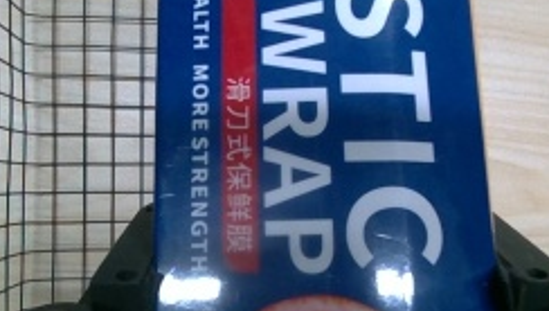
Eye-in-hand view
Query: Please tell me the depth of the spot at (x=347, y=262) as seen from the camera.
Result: About 76 mm.
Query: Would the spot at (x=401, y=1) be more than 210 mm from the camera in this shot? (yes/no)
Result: No.
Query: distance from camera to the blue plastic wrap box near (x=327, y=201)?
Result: About 78 mm.
